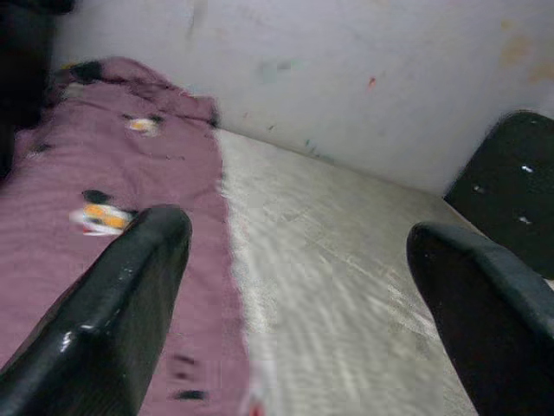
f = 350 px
[INFO] estimated depth of the blanket at x=95, y=198: 27.3 inches
[INFO] estimated depth of the point at x=287, y=289: 28.3 inches
[INFO] estimated depth of the point at x=418, y=319: 32.2 inches
[INFO] estimated depth of the point at x=170, y=124: 43.1 inches
